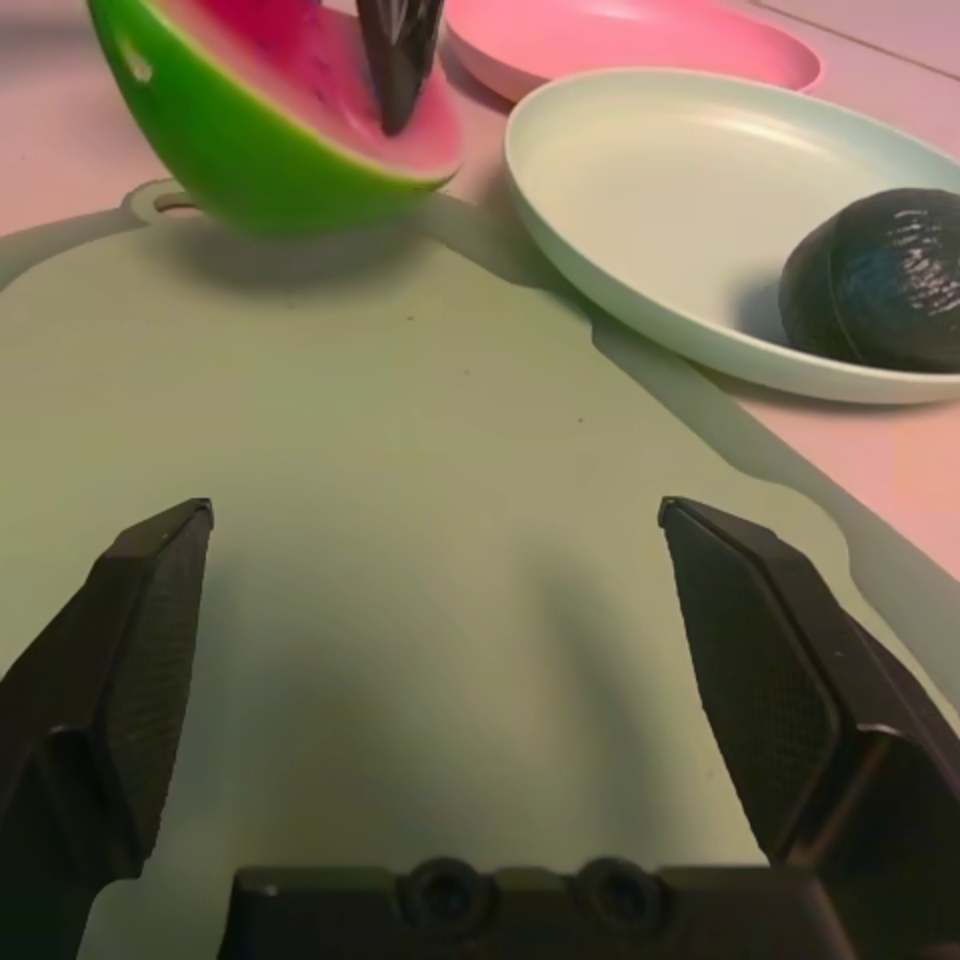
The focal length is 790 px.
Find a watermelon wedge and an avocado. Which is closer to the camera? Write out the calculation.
Watermelon wedge: at (247, 91), depth ≈ 16.7 cm
Avocado: at (909, 281), depth ≈ 19.3 cm
Compare the depths: 16.7 < 19.3
Closer: watermelon wedge
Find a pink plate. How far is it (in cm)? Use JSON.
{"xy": [517, 45], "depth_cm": 39.6}
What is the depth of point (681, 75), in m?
0.318
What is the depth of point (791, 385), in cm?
20.8
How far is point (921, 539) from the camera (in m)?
0.191
